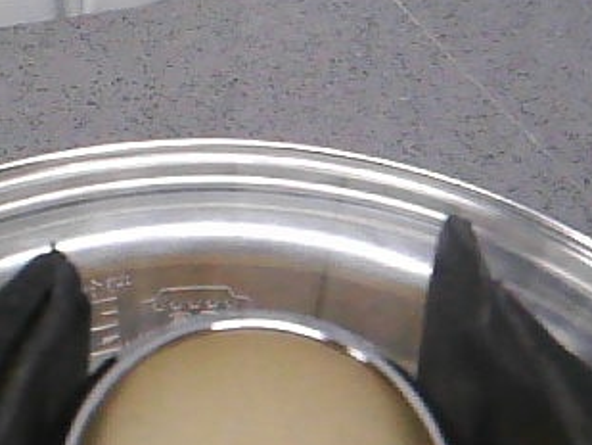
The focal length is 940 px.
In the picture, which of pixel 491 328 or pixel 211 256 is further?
pixel 211 256

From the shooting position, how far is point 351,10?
535 mm

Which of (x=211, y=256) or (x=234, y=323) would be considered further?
(x=211, y=256)

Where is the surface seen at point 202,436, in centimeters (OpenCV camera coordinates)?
(-0.9, 2.1, 9.8)

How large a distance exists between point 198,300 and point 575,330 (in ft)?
0.258

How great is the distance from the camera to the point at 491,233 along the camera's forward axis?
0.682ft

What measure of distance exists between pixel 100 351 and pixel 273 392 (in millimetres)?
101

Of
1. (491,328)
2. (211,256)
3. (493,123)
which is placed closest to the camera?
(491,328)

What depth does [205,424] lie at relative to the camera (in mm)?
99

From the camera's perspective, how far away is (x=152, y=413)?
10.0 cm

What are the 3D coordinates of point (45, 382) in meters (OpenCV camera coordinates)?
(-0.026, 0.017, 0.100)

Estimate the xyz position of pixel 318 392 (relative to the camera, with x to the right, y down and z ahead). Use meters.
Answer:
(0.002, 0.018, 0.102)

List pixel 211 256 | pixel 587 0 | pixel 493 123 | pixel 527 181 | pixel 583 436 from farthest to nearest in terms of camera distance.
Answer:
pixel 587 0 > pixel 493 123 > pixel 527 181 > pixel 211 256 > pixel 583 436

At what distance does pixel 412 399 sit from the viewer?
10.4cm

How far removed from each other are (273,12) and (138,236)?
13.50 inches

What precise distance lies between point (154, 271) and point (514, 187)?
0.864 ft

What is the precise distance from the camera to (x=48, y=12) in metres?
0.499

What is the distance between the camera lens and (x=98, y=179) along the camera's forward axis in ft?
0.692

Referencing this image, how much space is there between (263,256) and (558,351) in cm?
11.9

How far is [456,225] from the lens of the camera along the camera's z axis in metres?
0.130

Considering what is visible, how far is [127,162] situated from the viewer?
214mm

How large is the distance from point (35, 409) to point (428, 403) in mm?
41

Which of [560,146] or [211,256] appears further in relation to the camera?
[560,146]
